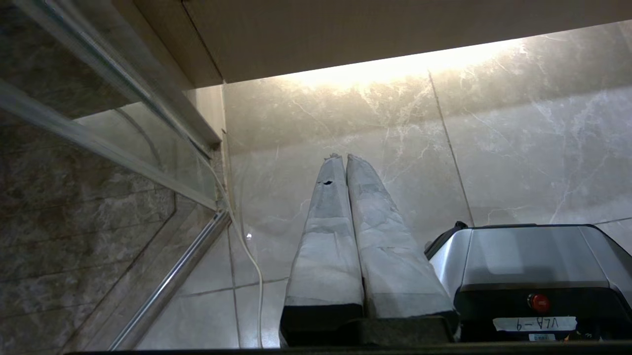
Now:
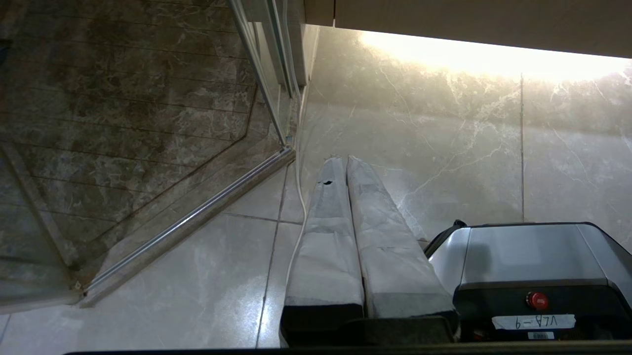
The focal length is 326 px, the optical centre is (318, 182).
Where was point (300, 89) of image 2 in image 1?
[215, 148]
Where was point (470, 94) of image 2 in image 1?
[386, 101]
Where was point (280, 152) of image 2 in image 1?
[214, 218]
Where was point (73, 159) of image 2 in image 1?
out of view
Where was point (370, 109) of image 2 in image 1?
[294, 144]
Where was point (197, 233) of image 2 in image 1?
[153, 328]
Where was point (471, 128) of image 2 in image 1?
[396, 135]
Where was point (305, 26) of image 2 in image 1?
[196, 91]
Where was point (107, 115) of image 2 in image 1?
[19, 233]
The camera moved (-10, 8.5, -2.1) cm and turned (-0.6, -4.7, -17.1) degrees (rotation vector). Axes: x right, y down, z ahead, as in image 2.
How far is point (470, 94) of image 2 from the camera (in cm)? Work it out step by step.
Match in image 1: (386, 101)
Lens distortion: small
Without the rotation = (386, 101) rotated by (0.6, 4.7, 17.1) degrees = (436, 124)
Disparity in x = 436 - 470 = -34 px
Pixels from centre = 436 - 318 = 118 px
Depth = (focal length · move right - pixels from centre · move ahead) / disparity = (326 · (-10) - 118 · (-2.1)) / (-34) = (-3260 - (-247.8)) / (-34) = -3012.2 / (-34) = 88.6 cm
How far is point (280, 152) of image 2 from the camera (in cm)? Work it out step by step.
Match in image 1: (214, 218)
Lens distortion: small
Without the rotation = (214, 218) rotated by (0.6, 4.7, 17.1) degrees = (237, 186)
Disparity in x = 237 - 280 = -43 px
Pixels from centre = 237 - 318 = -81 px
Depth = (focal length · move right - pixels from centre · move ahead) / disparity = (326 · (-10) - (-81) · (-2.1)) / (-43) = (-3260 - 170.1) / (-43) = -3430.1 / (-43) = 79.8 cm
